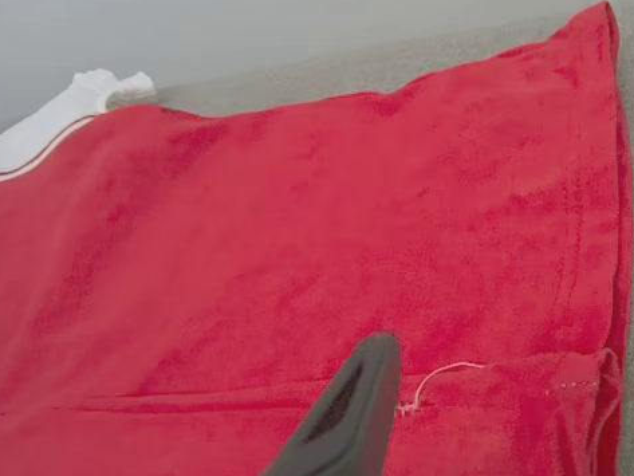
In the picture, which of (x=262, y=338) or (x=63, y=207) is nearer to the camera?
(x=262, y=338)

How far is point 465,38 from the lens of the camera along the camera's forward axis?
12.63 inches

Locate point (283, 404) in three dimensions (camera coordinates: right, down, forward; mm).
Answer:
(-10, 52, 221)

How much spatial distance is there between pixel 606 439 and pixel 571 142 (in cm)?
10.6

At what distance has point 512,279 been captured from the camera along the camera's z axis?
0.668 feet

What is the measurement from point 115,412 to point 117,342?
32 millimetres

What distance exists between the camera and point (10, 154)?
443 mm

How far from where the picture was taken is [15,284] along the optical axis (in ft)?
1.127

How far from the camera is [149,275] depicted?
0.295m

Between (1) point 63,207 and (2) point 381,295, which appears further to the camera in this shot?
(1) point 63,207

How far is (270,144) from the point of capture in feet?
1.032

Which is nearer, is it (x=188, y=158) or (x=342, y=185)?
(x=342, y=185)

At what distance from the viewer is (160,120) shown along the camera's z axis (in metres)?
0.351

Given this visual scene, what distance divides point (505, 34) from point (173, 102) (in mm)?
196

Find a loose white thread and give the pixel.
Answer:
(430, 376)

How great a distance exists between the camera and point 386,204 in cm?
25.1

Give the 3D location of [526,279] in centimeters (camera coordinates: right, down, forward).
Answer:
(6.4, 1.3, 20.1)

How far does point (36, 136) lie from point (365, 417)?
1.297ft
